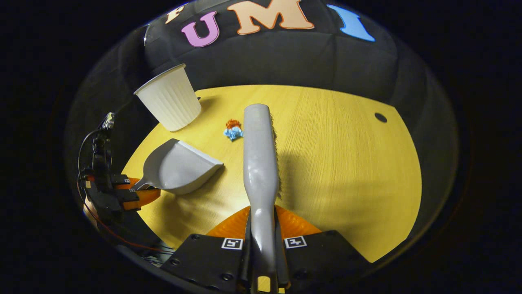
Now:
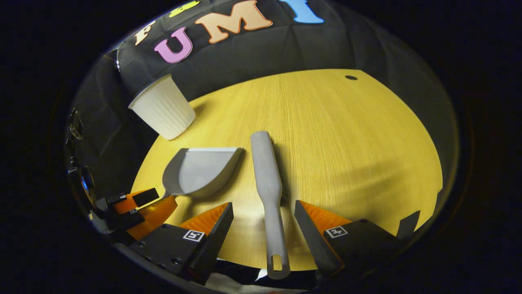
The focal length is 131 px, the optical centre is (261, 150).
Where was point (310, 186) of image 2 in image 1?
hidden
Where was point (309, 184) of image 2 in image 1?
hidden
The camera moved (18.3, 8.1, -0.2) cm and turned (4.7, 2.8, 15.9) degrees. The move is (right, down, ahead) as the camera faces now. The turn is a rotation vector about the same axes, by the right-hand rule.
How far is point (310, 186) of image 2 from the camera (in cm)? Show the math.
In image 1: hidden, so can't triangulate
Depth ≈ 18.9 cm
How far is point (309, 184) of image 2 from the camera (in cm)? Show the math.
In image 1: hidden, so can't triangulate
Depth ≈ 19.2 cm
